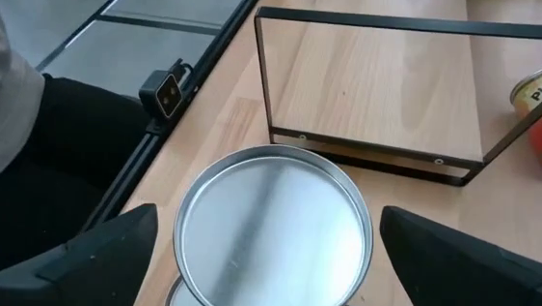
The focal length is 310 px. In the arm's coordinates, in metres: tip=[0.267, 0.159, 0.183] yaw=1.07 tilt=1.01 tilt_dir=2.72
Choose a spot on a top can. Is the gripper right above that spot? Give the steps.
Top can: at (271, 245)
Going straight down, the gripper lands at: (272, 223)
Error right in the image ≈ -0.001 m
Error up in the image ≈ -0.009 m
Image right, in the arm's axes = (cos(yaw), sin(yaw)) = (cos(1.07), sin(1.07)) = (0.480, 0.877)
Image up, in the arm's axes = (-sin(yaw), cos(yaw)) = (-0.877, 0.480)
Move = error right × image right + error up × image up = -0.001 × (0.480, 0.877) + (-0.009) × (-0.877, 0.480) = (0.007, -0.005) m
Goal = tip + move = (0.267, 0.159) + (0.007, -0.005) = (0.274, 0.154) m
Length of the move = √(0.007² + (-0.005)²) = 0.009 m
Lined up (within 0.02 m)? 0.009 < 0.02, so yes
